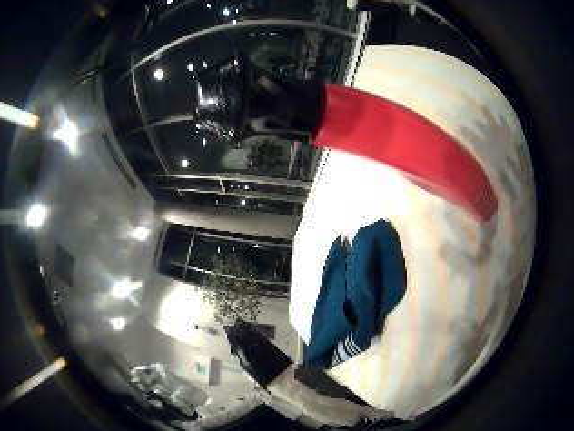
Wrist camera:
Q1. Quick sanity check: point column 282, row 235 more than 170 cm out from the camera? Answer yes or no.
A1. Yes

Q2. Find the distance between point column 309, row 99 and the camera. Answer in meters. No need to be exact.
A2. 0.04 m, roughly.

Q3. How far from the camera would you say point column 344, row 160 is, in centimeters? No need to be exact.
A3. 51 cm, roughly.

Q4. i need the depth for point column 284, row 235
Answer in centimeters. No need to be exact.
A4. Point column 284, row 235 sits about 306 cm away.

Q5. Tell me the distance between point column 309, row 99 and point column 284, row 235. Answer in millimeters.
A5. roughly 3063 mm

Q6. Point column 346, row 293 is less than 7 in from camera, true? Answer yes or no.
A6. No

